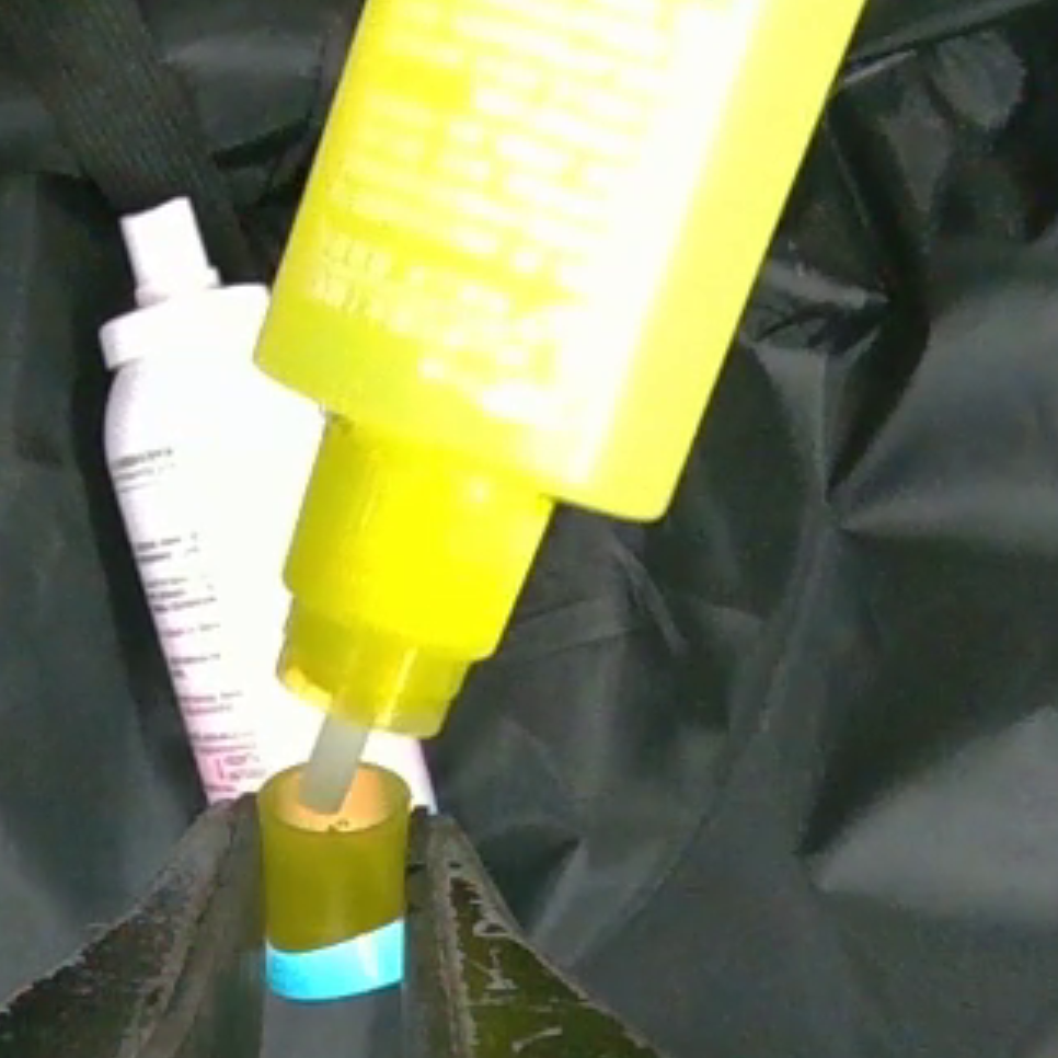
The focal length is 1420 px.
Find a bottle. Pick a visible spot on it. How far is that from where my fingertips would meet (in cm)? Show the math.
Where the fingertips would meet: at (342, 836), depth ≈ 14.9 cm
Bottle: at (612, 11), depth ≈ 11.2 cm
Ahead = object depth − fingertip depth = 11.2 − 14.9 = -3.7 cm
Right of the fingertips ≈ 2.3 cm
Down from the fingertips ≈ -7.0 cm
Distance = √(ahead² + right² + down²) = √((-3.7)² + 2.3² + (-7.0)²) = 8.2 cm
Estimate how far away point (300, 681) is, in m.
0.135
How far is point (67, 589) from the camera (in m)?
0.286
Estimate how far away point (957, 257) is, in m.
0.295
